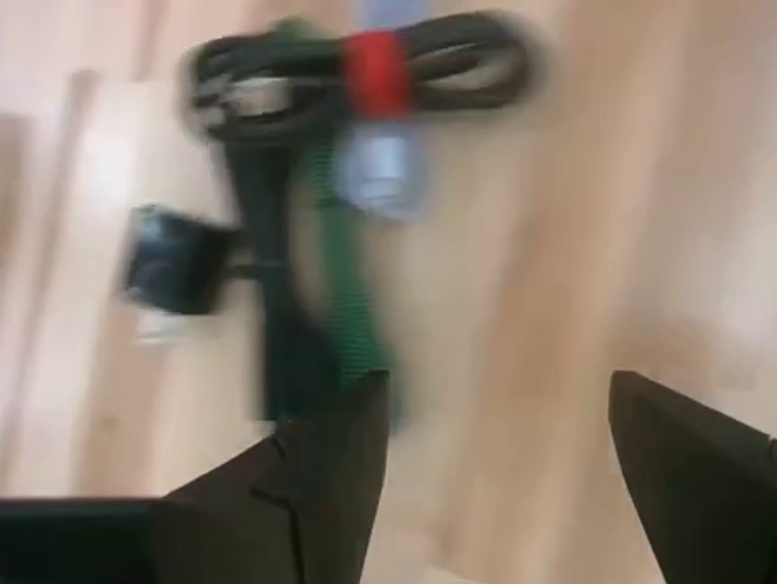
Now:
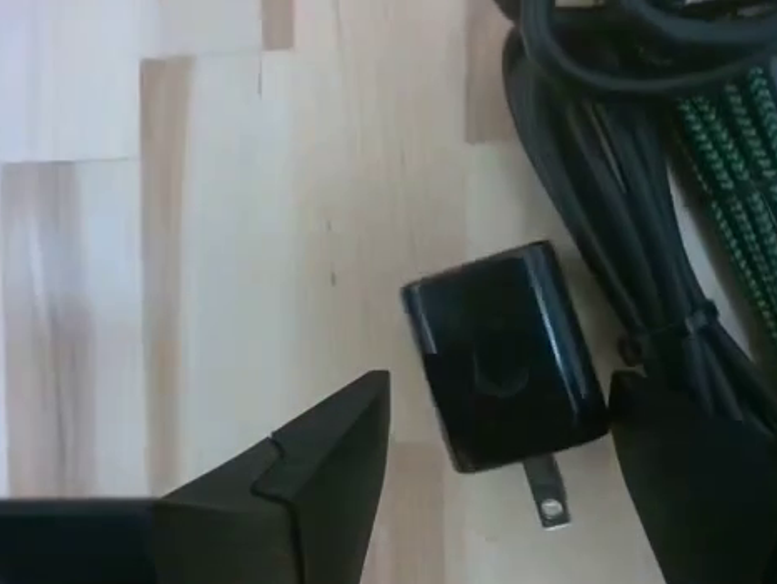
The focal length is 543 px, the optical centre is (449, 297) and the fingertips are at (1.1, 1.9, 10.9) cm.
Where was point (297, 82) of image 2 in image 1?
[143, 102]
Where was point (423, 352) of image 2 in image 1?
[144, 238]
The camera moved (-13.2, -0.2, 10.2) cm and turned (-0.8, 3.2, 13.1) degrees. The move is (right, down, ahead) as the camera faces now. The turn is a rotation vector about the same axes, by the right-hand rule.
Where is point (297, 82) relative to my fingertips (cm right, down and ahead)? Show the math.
In image 1: (143, 102)
Lens distortion: small
Without the rotation = (143, 102) rotated by (0.8, -3.2, -13.1) degrees = (61, 167)
Shift in x = 61 - 297 = -236 px
Pixels from centre = 61 - 449 = -388 px
Depth = (focal length · move right - pixels from centre · move ahead) / shift = (543 · (-13.2) - (-388) · 10.2) / (-236) = (-7167.6 - (-3957.6)) / (-236) = -3210 / (-236) = 13.6 cm
Right of the camera = (x - centre x) · depth / focal length = (297 - 449) · 13.6 / 543 = -3.8 cm
Down from the camera = (y - centre y) · depth / focal length = (82 - 297) · 13.6 / 543 = -5.4 cm
Offset = (right, down, depth) - fingertips = (-3.8, -5.4, 13.6) - (1.1, 1.9, 10.9) = (-4.9, -7.3, 2.7) cm
Between the fingers? no
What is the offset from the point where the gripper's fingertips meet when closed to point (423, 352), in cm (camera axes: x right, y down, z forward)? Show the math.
In image 1: (144, 238)
Lens distortion: small
Without the rotation = (144, 238) rotated by (0.8, -3.2, -13.1) degrees = (96, 305)
Shift in x = 96 - 423 = -327 px
Pixels from centre = 96 - 449 = -353 px
Depth = (focal length · move right - pixels from centre · move ahead) / shift = (543 · (-13.2) - (-353) · 10.2) / (-327) = (-7167.6 - (-3600.6)) / (-327) = -3567 / (-327) = 10.9 cm
Right of the camera = (x - centre x) · depth / focal length = (423 - 449) · 10.9 / 543 = -0.5 cm
Down from the camera = (y - centre y) · depth / focal length = (352 - 297) · 10.9 / 543 = 1.1 cm
Offset = (right, down, depth) - fingertips = (-0.5, 1.1, 10.9) - (1.1, 1.9, 10.9) = (-1.6, -0.8, 0.0) cm
Between the fingers? yes
